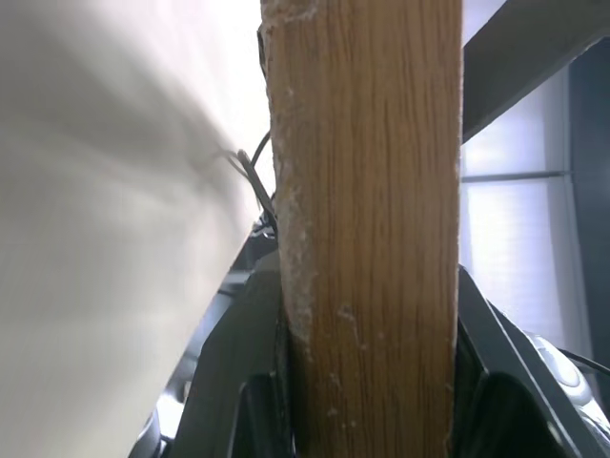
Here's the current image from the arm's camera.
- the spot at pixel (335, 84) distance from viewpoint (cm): 5.8
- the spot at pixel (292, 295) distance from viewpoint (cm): 6.2
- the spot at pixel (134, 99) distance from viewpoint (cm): 16.9
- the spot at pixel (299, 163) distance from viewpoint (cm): 5.9
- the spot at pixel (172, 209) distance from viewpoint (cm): 20.7
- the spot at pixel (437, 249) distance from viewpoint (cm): 5.8
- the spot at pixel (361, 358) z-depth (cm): 6.0
